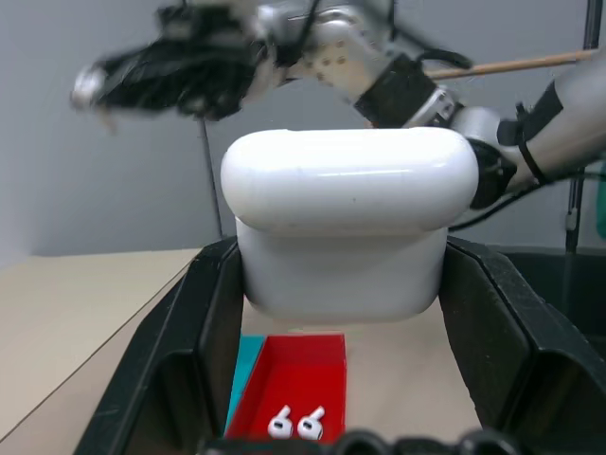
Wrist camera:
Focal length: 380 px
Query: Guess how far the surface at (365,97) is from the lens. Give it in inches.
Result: Roughly 13.0 in.
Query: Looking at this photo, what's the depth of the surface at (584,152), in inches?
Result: Close to 11.4 in.
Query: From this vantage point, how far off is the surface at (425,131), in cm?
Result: The camera is 7.6 cm from the surface at (425,131).
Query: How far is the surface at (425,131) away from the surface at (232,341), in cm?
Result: My estimate is 6.0 cm.
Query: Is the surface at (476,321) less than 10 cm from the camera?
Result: Yes.
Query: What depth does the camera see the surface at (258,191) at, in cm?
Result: Somewhere near 7.1 cm.
